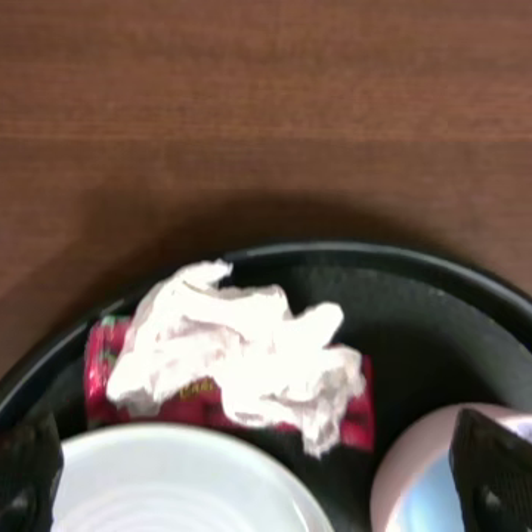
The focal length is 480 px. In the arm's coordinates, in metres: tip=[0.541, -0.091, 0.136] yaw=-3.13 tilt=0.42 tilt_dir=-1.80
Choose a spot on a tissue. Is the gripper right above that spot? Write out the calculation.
Tissue: pixel (229, 348)
Spot straight below the gripper: (230, 335)
Gap right in the image ≈ 0.000 m
Gap up in the image ≈ -0.006 m
Image right, in the arm's axes = (cos(yaw), sin(yaw)) = (cos(-3.13), sin(-3.13)) = (-1.000, -0.012)
Image up, in the arm's axes = (-sin(yaw), cos(yaw)) = (0.012, -1.000)
Move = gap right · image right + gap up · image up = 0.000 · (-1.000, -0.012) + (-0.006) · (0.012, -1.000) = (0.000, 0.006) m
Target = tip + move = (0.541, -0.091) + (0.000, 0.006) = (0.541, -0.085) m
Distance to move = √(0.000² + 0.006²) = 0.006 m
Lined up (within 0.02 m)? 0.006 < 0.02, so yes
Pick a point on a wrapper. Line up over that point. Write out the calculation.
Wrapper: pixel (101, 377)
Spot straight below the gripper: (230, 335)
Gap right in the image ≈ -0.056 m
Gap up in the image ≈ -0.020 m
Image right, in the arm's axes = (cos(yaw), sin(yaw)) = (cos(-3.13), sin(-3.13)) = (-1.000, -0.012)
Image up, in the arm's axes = (-sin(yaw), cos(yaw)) = (0.012, -1.000)
Move = gap right · image right + gap up · image up = -0.056 · (-1.000, -0.012) + (-0.020) · (0.012, -1.000) = (0.056, 0.021) m
Target = tip + move = (0.541, -0.091) + (0.056, 0.021) = (0.597, -0.070) m
Distance to move = √(0.056² + 0.021²) = 0.060 m
Lined up to begin with (within 0.02 m)? 0.060 ≥ 0.02, so no
